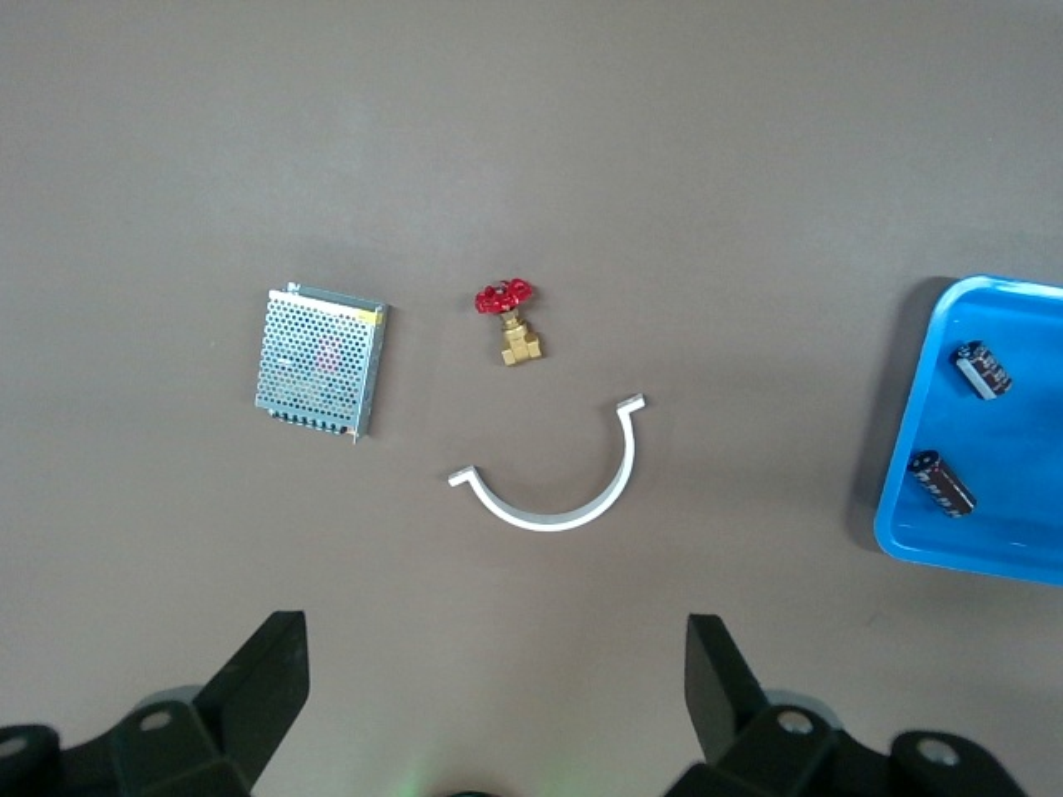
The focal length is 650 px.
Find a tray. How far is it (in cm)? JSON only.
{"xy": [1002, 444], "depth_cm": 59.4}
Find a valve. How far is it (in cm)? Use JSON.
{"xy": [500, 299], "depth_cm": 55.6}
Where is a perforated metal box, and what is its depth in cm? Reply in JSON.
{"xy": [323, 341], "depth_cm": 58.2}
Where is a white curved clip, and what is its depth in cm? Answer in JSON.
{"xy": [533, 522], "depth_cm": 61.9}
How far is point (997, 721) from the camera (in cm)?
65.3
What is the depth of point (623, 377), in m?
0.605
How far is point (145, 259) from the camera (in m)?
0.607
